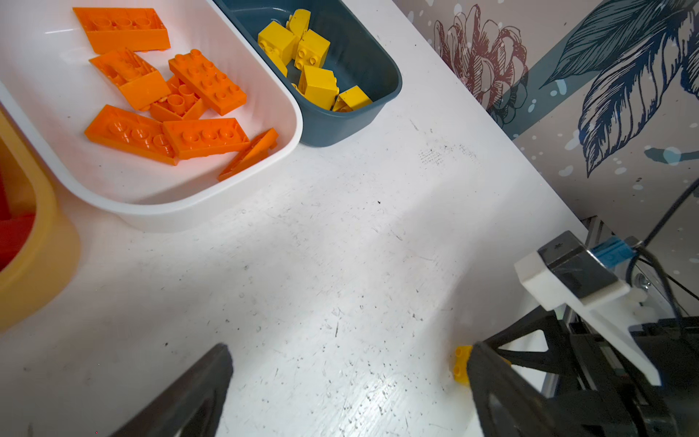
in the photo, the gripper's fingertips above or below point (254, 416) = Above
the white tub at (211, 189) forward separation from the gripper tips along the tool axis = 9.1 cm
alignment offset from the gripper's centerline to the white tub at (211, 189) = Left by 8.8 cm; up by 2.8 cm
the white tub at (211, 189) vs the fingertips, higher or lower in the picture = Higher
